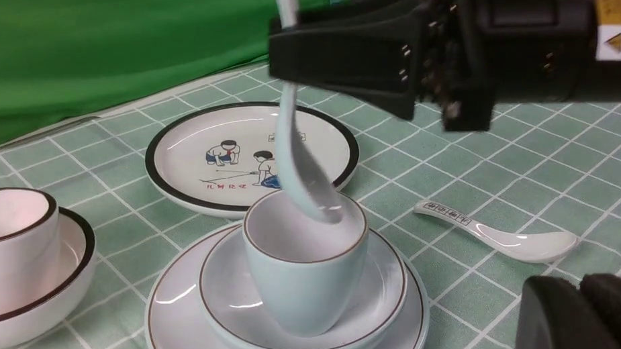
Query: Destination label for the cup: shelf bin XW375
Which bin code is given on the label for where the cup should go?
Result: Bin XW375
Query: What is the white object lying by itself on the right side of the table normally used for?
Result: It is a spoon, normally used for scooping up and eating soup or other food.
Query: Say how far the pale blue handleless cup at (307, 280) is from pixel (215, 293).
Result: Approx. 6.9 centimetres
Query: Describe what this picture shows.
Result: A black gripper holds a pale spoon over a light blue cup that sits in a stacked bowl and plate, with other dishes and a white spoon on a green tablecloth with a pale grid pattern.
Query: I'd like the distance from the camera to the pale blue handleless cup at (307, 280).
Result: Approx. 33.5 centimetres
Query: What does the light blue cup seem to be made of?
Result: It seems to be made of glazed ceramic or porcelain.
